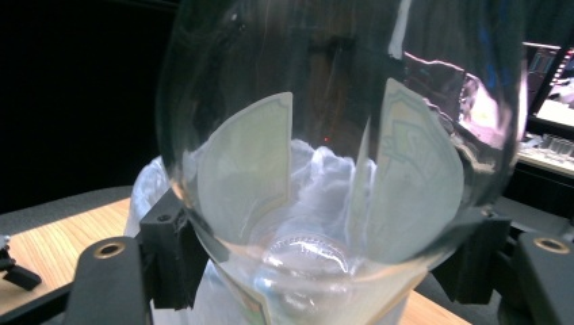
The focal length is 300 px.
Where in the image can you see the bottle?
(339, 136)

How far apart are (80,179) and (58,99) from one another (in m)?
0.384

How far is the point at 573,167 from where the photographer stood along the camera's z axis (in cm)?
106.7

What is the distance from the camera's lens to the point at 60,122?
1.200 metres

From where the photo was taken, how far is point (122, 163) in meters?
1.433

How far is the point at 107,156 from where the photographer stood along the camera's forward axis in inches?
54.22

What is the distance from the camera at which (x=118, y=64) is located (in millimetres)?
1222

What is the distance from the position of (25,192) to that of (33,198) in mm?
39

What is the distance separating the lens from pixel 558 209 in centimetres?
134.4

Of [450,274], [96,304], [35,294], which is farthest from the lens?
[35,294]

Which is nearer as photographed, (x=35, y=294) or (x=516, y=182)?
(x=35, y=294)

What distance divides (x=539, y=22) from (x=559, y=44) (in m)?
0.123

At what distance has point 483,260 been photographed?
0.076 metres

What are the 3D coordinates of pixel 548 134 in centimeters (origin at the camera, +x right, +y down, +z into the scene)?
(107.5, -11.3, 119.7)

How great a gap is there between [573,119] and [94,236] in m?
1.728

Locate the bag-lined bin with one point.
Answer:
(146, 184)

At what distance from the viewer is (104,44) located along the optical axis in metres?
1.160

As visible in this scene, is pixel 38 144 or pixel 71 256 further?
pixel 38 144

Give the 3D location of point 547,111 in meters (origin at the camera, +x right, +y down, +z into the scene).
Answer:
(1.160, -0.224, 1.299)
